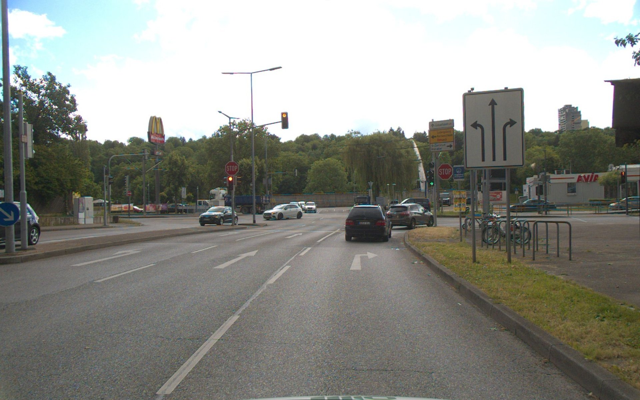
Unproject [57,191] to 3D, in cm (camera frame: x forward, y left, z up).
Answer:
(3459, 1718, 35)

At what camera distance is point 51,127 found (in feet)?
122

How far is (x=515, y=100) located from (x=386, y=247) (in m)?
8.68

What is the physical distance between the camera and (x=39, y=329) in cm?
646

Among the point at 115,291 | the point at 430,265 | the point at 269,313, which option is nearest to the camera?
the point at 269,313

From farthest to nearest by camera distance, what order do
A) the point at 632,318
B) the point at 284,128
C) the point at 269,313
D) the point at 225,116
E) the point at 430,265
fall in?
the point at 225,116
the point at 284,128
the point at 430,265
the point at 269,313
the point at 632,318

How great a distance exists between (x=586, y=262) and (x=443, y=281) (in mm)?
4023

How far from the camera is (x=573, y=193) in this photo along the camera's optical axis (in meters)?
78.3

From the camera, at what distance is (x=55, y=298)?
8.61m

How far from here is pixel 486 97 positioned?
38.2ft

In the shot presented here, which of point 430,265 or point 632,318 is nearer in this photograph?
point 632,318

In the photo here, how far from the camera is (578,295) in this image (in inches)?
295

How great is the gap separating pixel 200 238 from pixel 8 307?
14837 mm

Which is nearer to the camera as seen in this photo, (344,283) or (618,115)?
(618,115)

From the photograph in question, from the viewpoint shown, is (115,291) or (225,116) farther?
(225,116)

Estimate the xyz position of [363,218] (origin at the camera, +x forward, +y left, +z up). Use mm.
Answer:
(21544, -1550, -848)

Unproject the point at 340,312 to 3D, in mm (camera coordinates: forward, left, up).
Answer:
(7379, -214, -1508)

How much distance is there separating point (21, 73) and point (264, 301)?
122ft

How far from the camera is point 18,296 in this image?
860 centimetres

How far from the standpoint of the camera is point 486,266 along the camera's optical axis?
35.4ft

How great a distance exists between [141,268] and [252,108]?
30.5 m

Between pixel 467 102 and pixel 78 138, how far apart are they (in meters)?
35.9

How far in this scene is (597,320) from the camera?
6100mm
